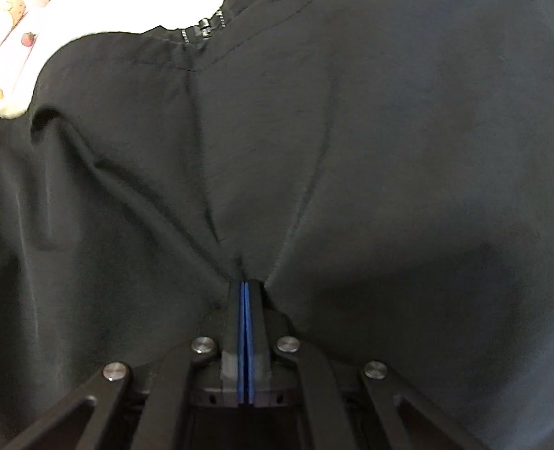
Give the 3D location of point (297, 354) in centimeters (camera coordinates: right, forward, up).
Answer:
(0.7, 7.9, -3.9)

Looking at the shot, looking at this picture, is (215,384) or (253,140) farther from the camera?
(253,140)

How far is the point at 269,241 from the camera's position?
12.9 cm

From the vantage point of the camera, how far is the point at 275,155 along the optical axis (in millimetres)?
132

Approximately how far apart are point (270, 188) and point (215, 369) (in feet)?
0.273

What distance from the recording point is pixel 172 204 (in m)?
0.138

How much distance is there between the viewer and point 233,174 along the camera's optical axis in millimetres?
137

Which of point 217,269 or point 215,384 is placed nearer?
point 215,384

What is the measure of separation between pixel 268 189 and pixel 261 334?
0.221 feet

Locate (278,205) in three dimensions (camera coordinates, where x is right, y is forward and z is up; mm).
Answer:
(1, 130, 9)

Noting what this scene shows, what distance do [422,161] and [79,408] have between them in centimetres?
15.0

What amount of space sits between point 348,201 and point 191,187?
0.258ft

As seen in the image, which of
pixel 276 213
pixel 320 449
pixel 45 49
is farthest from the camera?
pixel 45 49

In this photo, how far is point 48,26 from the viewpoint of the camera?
0.497 meters

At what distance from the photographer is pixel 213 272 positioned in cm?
13.2

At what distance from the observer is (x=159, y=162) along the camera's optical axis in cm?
14.2

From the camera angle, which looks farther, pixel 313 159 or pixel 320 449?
pixel 313 159

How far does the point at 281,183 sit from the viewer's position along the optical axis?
5.12 inches

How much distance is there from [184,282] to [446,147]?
5.47 inches

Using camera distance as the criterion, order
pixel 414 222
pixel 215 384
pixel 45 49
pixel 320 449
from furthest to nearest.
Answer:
pixel 45 49
pixel 414 222
pixel 215 384
pixel 320 449

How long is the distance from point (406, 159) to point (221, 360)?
107mm

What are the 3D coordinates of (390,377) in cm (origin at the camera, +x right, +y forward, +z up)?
(3.3, 6.8, -4.3)

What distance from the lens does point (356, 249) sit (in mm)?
116
